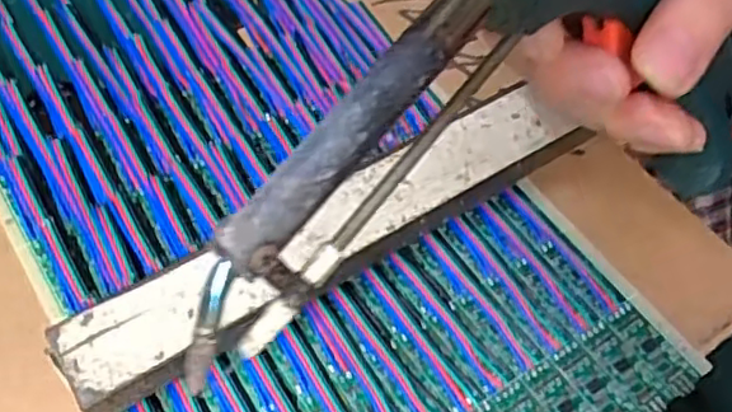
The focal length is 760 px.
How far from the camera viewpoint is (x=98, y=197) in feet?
0.867

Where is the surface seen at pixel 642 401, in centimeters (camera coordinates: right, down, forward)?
(8.5, 6.0, 23.2)

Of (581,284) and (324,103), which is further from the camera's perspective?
(324,103)

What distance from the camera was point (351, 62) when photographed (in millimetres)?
305

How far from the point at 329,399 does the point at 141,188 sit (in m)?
0.101

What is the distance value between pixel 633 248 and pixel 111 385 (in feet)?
0.582

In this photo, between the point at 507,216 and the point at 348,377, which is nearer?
the point at 348,377

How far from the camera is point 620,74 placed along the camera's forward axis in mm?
200

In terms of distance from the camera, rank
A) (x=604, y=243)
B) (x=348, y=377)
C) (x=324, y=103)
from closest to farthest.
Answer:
1. (x=348, y=377)
2. (x=604, y=243)
3. (x=324, y=103)

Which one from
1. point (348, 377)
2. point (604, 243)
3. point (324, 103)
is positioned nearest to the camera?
point (348, 377)

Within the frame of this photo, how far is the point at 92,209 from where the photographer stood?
26.1 cm

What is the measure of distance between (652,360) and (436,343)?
68mm

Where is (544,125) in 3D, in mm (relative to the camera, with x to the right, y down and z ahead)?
(62, -28, 264)

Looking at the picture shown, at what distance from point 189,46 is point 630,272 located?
7.45 inches

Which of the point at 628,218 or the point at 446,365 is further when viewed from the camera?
the point at 628,218

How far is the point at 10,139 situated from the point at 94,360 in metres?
0.104

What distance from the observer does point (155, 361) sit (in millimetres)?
215

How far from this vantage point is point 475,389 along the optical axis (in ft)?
0.769

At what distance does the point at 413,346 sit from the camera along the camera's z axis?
0.242 meters

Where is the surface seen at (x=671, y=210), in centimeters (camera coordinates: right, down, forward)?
(11.3, 0.2, 27.9)

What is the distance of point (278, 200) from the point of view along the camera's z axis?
0.158 m

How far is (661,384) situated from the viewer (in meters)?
0.235

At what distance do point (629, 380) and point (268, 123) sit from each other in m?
0.153
